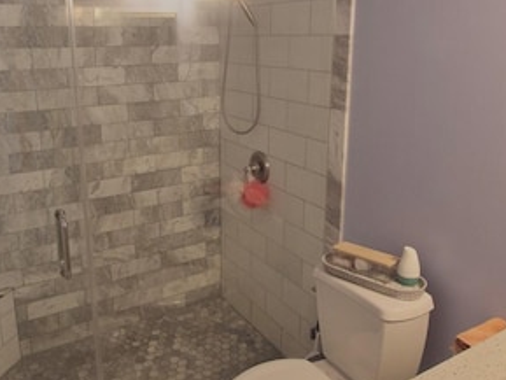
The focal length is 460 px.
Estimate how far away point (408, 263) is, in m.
1.550
